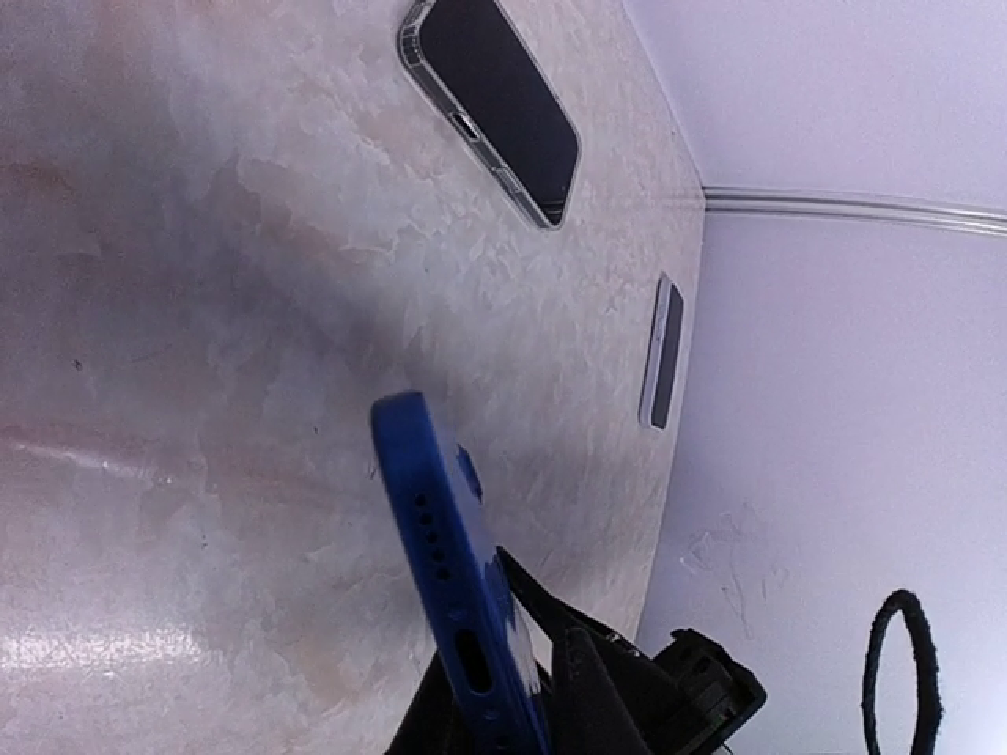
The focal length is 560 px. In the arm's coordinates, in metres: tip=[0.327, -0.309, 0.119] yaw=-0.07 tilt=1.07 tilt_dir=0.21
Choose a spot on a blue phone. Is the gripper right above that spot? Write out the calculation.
Blue phone: at (431, 483)
Where the gripper would land: (195, 514)
Offset right in the image ~ -0.023 m, after correcting for the viewing angle (in raw pixels, the point is right of the landing spot)
Offset up in the image ~ 0.043 m
Image right, in the arm's axes = (cos(yaw), sin(yaw)) = (cos(-0.07), sin(-0.07)) = (0.998, -0.070)
Image up, in the arm's axes = (-sin(yaw), cos(yaw)) = (0.070, 0.998)
Move = offset right * image right + offset up * image up = -0.023 * (0.998, -0.070) + 0.043 * (0.070, 0.998) = (-0.020, 0.045) m
Target = tip + move = (0.327, -0.309) + (-0.020, 0.045) = (0.307, -0.264) m
Distance to move = sqrt((-0.020)**2 + 0.045**2) = 0.049 m
Lined up (within 0.02 m)? 0.049 >= 0.02, so no
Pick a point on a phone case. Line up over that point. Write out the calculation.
Phone case: at (411, 54)
Where the gripper would land: (195, 514)
Offset right in the image ~ 0.101 m
Offset up in the image ~ 0.156 m
Image right, in the arm's axes = (cos(yaw), sin(yaw)) = (cos(-0.07), sin(-0.07)) = (0.998, -0.070)
Image up, in the arm's axes = (-sin(yaw), cos(yaw)) = (0.070, 0.998)
Move = offset right * image right + offset up * image up = 0.101 * (0.998, -0.070) + 0.156 * (0.070, 0.998) = (0.112, 0.149) m
Target = tip + move = (0.327, -0.309) + (0.112, 0.149) = (0.439, -0.160) m
Distance to move = sqrt(0.112**2 + 0.149**2) = 0.186 m
Lined up already (within 0.02 m)? 0.186 >= 0.02, so no
